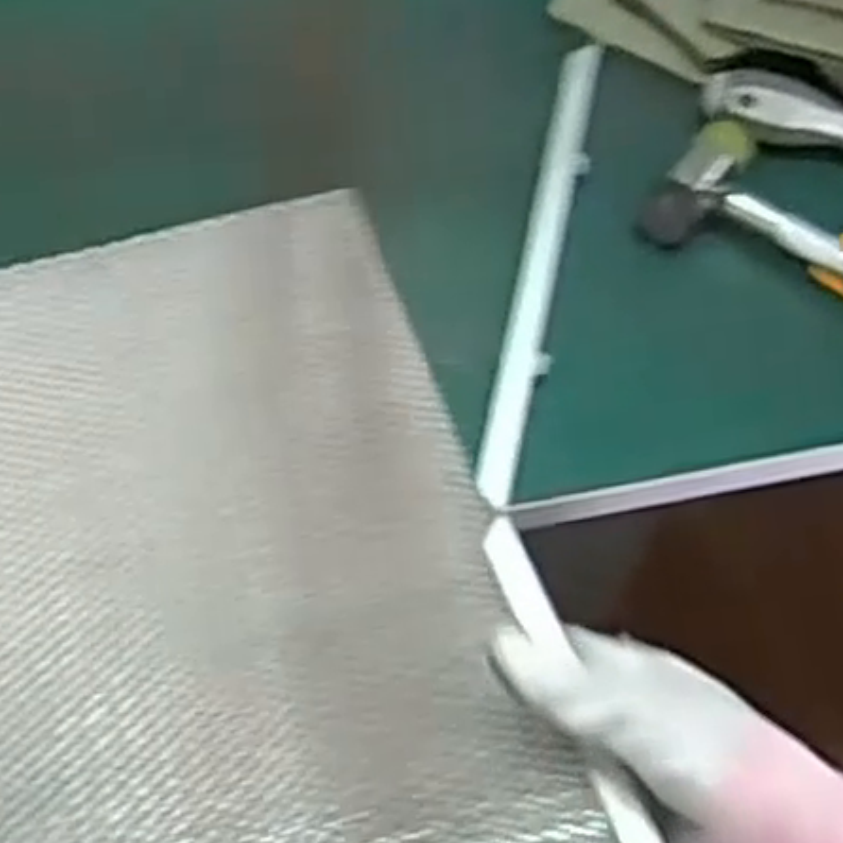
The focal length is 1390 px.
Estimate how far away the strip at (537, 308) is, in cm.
58.0
